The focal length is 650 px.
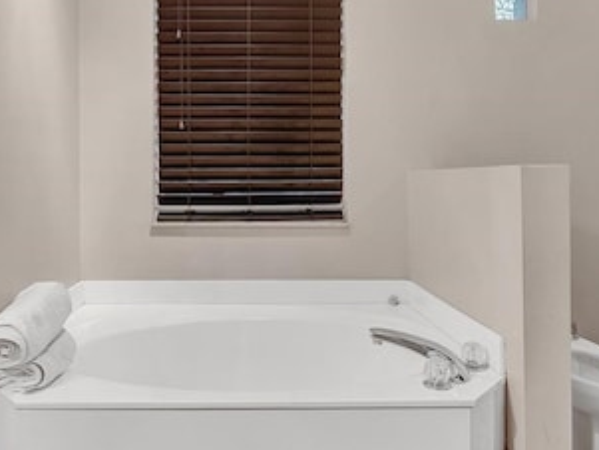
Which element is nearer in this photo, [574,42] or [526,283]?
[526,283]

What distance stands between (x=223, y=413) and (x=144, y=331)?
2.52ft

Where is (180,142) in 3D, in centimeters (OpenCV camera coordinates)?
(-51, -35, 270)

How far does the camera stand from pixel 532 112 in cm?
280

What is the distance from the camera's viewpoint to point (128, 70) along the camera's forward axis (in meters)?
2.63

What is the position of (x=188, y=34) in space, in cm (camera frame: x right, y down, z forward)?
(-47, -80, 266)

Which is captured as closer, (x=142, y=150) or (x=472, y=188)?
(x=472, y=188)

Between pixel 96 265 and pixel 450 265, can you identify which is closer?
pixel 450 265

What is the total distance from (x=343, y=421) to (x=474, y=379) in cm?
40

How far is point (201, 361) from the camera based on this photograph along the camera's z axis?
2410 millimetres

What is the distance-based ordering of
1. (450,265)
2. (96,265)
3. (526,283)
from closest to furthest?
1. (526,283)
2. (450,265)
3. (96,265)

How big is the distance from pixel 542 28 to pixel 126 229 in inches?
76.2

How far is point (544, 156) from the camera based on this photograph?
2821 mm

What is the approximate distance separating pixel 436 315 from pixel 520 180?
0.77 m

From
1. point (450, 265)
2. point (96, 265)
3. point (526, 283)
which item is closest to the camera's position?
point (526, 283)

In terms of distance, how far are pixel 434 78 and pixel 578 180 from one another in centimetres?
73

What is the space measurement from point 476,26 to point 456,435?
1.74 m

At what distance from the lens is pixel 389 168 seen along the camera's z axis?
276cm

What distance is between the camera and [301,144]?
2.75m

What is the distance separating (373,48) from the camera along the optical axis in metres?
2.71

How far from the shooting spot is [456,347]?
81.4 inches

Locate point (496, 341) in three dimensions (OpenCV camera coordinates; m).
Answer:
(0.54, 0.32, 1.91)

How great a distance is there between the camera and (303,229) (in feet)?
9.02
